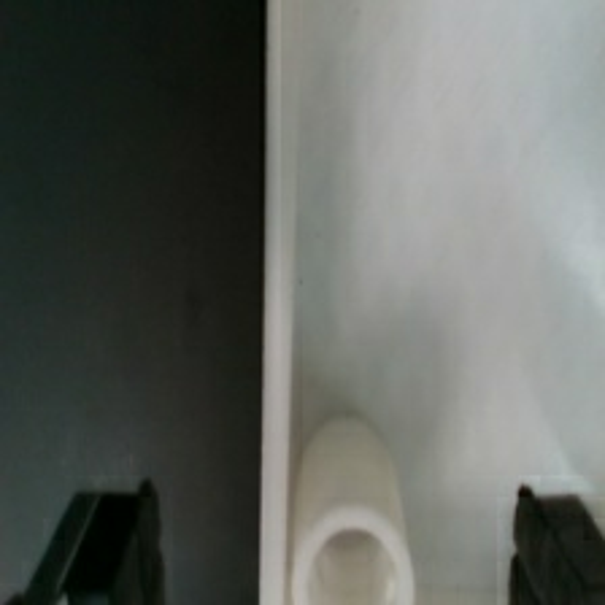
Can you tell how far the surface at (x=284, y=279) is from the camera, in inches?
5.0 inches or so.
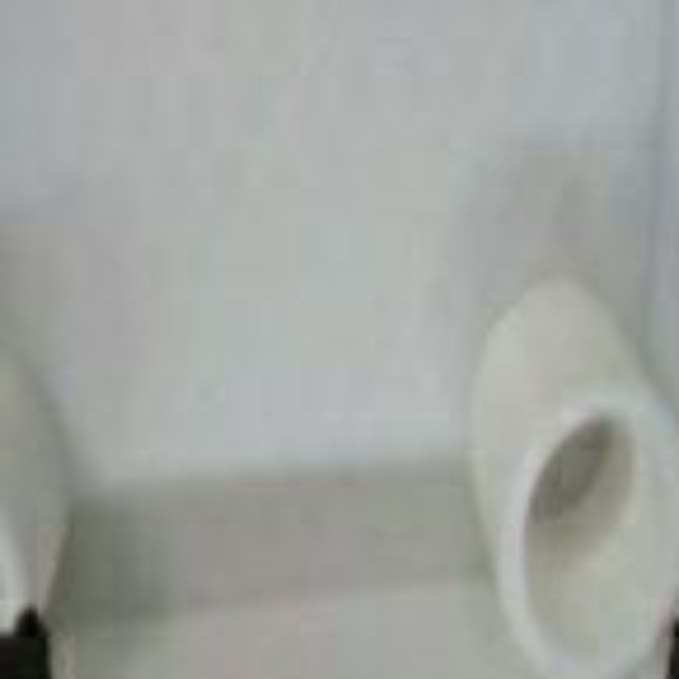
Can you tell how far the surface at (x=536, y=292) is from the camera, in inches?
5.8 inches or so.
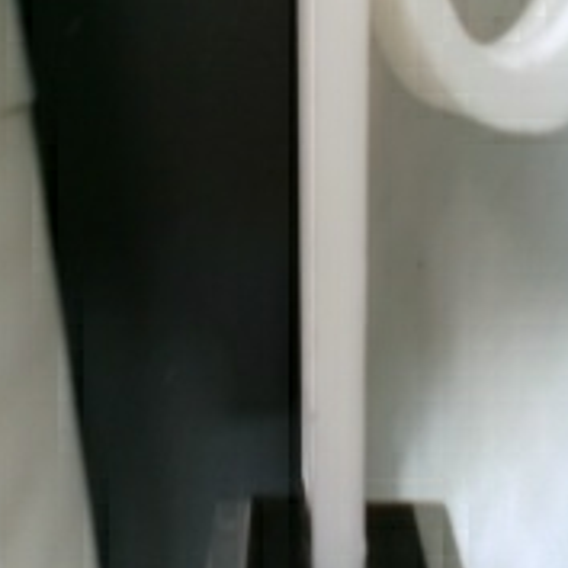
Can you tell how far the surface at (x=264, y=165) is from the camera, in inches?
3.6 inches or so.
